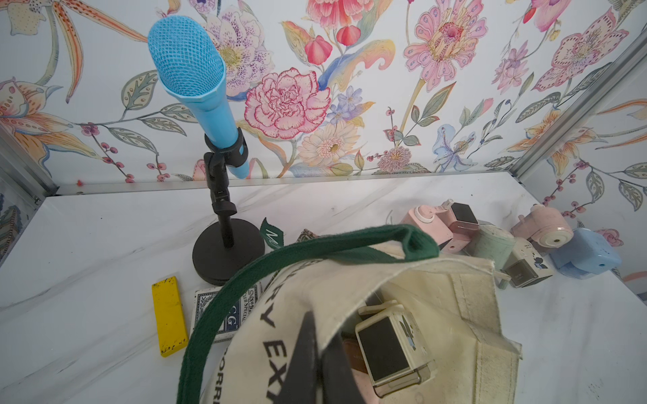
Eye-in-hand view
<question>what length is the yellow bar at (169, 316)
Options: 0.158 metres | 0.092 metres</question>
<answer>0.092 metres</answer>
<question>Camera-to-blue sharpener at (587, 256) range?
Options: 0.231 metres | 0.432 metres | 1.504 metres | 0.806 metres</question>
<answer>0.432 metres</answer>
